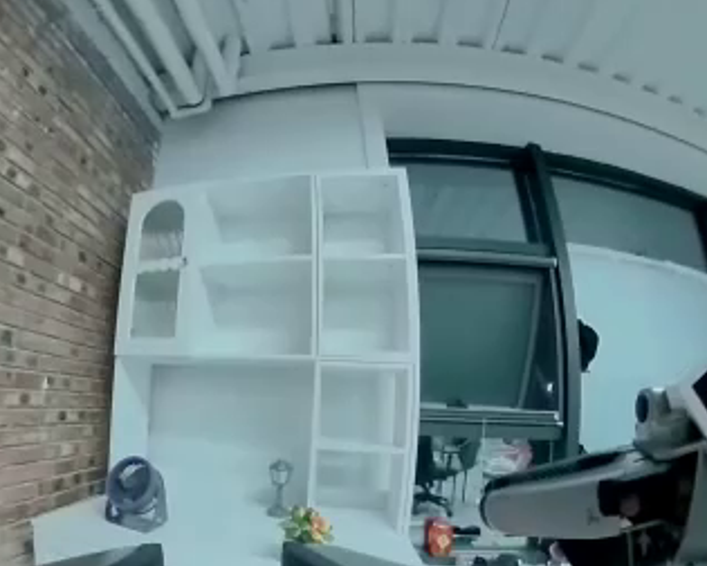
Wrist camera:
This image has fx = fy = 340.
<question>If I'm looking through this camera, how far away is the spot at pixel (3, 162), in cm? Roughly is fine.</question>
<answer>63 cm</answer>
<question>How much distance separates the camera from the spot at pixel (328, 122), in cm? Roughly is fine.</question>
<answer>174 cm</answer>
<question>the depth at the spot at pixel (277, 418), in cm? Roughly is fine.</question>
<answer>120 cm</answer>
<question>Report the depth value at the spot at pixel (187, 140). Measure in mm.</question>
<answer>1674 mm</answer>
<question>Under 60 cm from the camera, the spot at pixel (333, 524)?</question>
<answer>no</answer>
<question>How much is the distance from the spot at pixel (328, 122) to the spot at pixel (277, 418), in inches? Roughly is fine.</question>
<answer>56 in</answer>
